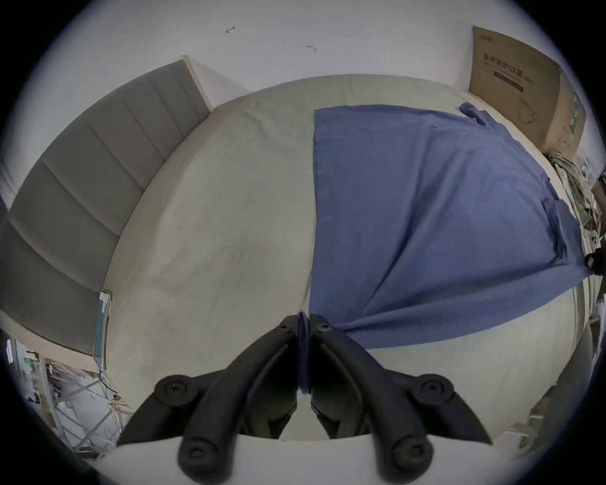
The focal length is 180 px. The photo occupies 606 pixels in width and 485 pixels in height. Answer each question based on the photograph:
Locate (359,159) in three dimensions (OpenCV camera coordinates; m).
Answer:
(0.081, -0.120, 0.230)

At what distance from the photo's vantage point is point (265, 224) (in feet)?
0.665

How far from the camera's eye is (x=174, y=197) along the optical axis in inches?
11.64

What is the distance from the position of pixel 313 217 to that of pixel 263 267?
3.00 inches

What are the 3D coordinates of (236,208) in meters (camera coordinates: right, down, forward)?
(-0.090, -0.046, 0.227)

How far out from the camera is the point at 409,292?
13.2 cm

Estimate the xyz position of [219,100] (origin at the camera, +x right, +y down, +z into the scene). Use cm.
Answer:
(-44.6, -76.3, 68.9)

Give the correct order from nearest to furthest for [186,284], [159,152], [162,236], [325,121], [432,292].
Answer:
[432,292], [186,284], [162,236], [325,121], [159,152]

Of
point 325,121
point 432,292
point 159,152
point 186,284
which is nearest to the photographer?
point 432,292

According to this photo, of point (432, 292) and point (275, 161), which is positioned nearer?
point (432, 292)

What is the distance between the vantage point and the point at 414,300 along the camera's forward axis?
0.128 m

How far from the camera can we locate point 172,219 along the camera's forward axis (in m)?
0.258

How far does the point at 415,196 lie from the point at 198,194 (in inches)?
12.91

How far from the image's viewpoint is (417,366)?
0.326 ft

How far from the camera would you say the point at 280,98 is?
471mm

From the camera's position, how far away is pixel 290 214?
0.202 metres

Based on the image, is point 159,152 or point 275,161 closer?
point 275,161

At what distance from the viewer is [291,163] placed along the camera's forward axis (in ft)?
0.828

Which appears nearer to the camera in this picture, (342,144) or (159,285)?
(159,285)

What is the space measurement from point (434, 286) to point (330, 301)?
9.6 cm

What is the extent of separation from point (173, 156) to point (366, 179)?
607 mm

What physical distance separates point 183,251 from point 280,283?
0.505ft

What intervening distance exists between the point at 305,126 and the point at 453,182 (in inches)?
11.20
